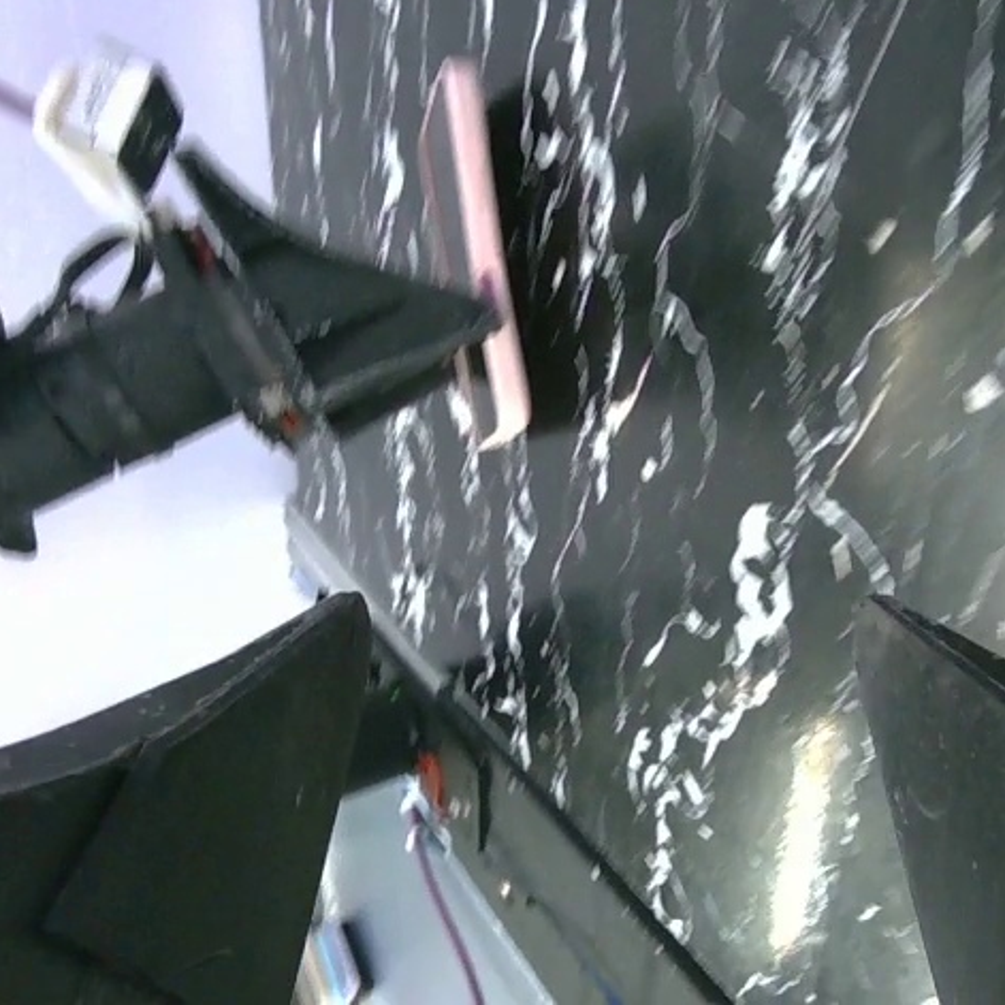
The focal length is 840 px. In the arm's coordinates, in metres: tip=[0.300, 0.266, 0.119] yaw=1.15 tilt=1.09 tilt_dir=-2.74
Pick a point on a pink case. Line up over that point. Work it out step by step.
Pink case: at (474, 261)
Spot straight below the gripper: (959, 521)
Offset right in the image ~ -0.212 m
Offset up in the image ~ 0.073 m
Image right, in the arm's axes = (cos(yaw), sin(yaw)) = (cos(1.15), sin(1.15)) = (0.408, 0.913)
Image up, in the arm's axes = (-sin(yaw), cos(yaw)) = (-0.913, 0.408)
Move = offset right * image right + offset up * image up = -0.212 * (0.408, 0.913) + 0.073 * (-0.913, 0.408) = (-0.153, -0.164) m
Goal = tip + move = (0.300, 0.266) + (-0.153, -0.164) = (0.147, 0.102) m
Distance to move = sqrt((-0.153)**2 + (-0.164)**2) = 0.224 m
Lined up before the move (within 0.02 m)? 0.224 >= 0.02, so no
